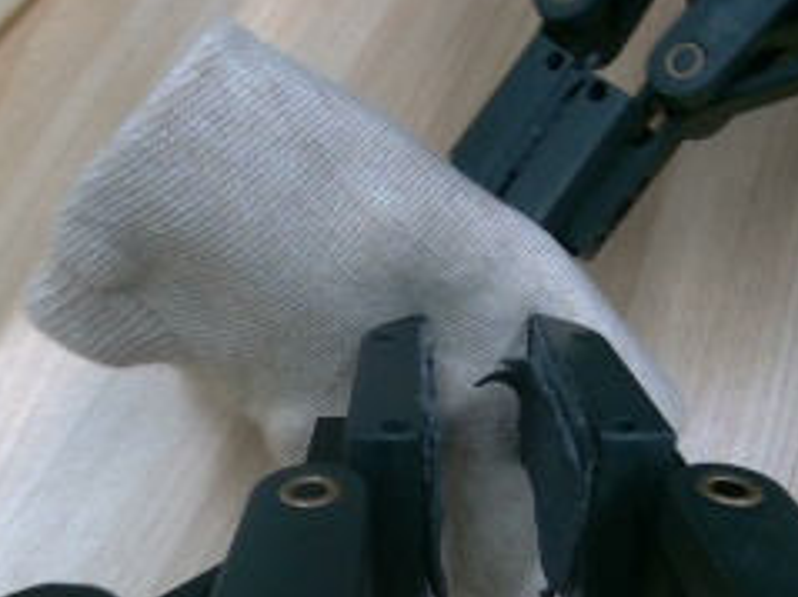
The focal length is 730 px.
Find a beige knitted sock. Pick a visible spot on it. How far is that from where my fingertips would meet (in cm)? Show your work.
Where the fingertips would meet: pixel (459, 359), depth ≈ 10.8 cm
Beige knitted sock: pixel (272, 228), depth ≈ 9.5 cm
Forward = object depth − fingertip depth = 9.5 − 10.8 = -1.3 cm
Right of the fingertips ≈ -2.5 cm
Down from the fingertips ≈ -1.7 cm
Straight-line distance = √(forward² + right² + down²) = √((-1.3)² + (-2.5)² + (-1.7)²) = 3.3 cm
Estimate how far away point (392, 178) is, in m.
0.095
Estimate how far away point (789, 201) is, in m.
0.161
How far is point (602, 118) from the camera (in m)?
0.101
